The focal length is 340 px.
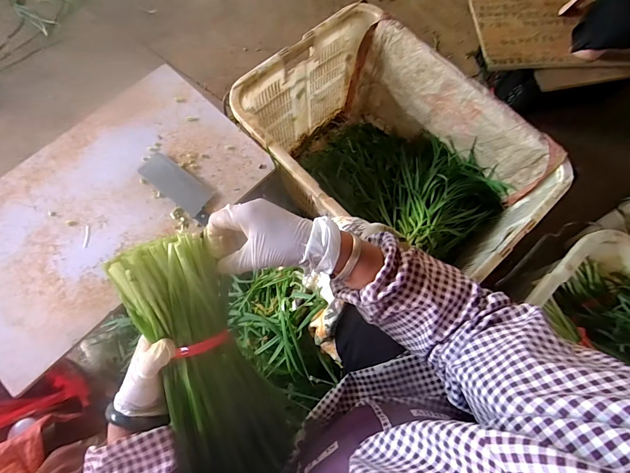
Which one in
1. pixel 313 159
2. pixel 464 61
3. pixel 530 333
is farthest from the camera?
pixel 464 61

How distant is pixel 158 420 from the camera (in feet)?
1.174

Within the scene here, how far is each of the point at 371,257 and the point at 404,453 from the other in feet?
0.590

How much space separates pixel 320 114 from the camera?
110.1 cm

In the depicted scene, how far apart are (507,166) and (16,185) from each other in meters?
1.122

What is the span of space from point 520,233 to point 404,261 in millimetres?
451

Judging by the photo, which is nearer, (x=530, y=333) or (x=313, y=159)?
(x=530, y=333)

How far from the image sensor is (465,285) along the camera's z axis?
379 millimetres

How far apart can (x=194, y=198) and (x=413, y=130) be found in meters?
0.662

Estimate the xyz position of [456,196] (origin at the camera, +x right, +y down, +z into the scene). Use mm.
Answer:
(346, -99, 836)

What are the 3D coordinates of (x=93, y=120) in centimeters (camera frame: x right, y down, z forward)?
(-52.4, -27.5, 77.4)

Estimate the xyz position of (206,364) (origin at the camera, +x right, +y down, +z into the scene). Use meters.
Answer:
(-0.117, 0.138, 0.358)

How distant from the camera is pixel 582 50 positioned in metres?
0.884

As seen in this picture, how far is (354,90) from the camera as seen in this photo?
1.050 meters

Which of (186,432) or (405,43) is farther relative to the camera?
(405,43)

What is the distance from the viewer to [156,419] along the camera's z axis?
1.175 feet

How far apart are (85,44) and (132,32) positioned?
0.183 metres

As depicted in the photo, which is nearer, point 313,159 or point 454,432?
point 454,432

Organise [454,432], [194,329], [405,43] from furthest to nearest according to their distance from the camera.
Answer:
[405,43] > [194,329] > [454,432]

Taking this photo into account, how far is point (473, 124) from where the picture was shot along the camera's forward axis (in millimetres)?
807

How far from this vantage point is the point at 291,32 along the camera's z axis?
4.130 feet

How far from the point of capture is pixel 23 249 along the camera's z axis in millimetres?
678

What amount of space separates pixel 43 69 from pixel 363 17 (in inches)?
47.33
